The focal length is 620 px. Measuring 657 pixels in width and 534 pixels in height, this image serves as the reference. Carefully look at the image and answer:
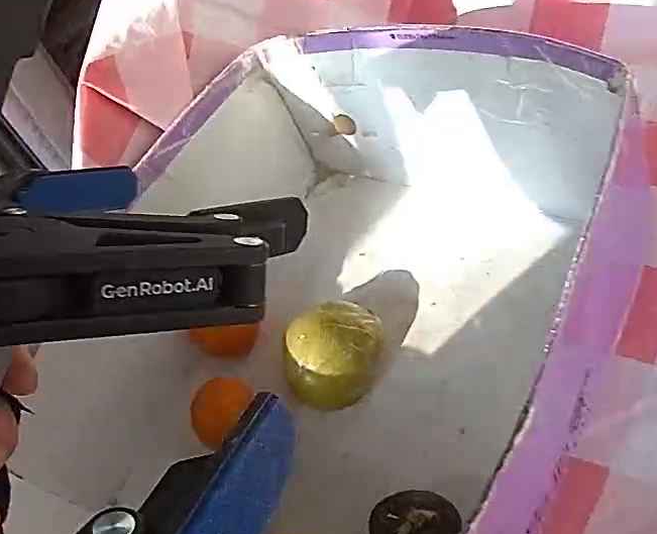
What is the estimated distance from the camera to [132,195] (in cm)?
27.5

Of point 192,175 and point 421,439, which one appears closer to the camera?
point 421,439

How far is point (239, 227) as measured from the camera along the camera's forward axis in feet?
0.55

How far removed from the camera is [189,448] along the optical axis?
367 millimetres

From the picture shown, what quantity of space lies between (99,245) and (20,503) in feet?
0.86

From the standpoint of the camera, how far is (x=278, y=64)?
37.4 cm

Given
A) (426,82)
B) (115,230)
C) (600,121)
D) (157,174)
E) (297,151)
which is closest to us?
(115,230)

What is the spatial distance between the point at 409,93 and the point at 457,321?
132mm

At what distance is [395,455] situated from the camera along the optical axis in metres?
0.30

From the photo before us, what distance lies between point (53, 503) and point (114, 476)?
0.05m

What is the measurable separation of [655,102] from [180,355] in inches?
13.91

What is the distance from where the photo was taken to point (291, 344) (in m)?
0.34

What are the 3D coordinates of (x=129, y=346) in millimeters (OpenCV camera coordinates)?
(-123, 48, 366)

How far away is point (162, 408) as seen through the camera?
1.279 feet

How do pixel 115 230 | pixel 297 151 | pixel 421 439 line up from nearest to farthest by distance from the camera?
pixel 115 230 → pixel 421 439 → pixel 297 151

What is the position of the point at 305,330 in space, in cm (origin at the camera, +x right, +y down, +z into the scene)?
(-1.3, 3.4, 34.1)

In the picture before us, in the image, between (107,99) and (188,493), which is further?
(107,99)

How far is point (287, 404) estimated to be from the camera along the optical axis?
35.4 cm

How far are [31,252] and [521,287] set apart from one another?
260mm

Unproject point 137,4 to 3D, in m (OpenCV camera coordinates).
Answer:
(-0.123, -0.152, 0.343)

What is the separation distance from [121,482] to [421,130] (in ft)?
0.95

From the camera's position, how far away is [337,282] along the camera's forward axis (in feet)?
1.27

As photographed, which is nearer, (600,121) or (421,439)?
(600,121)
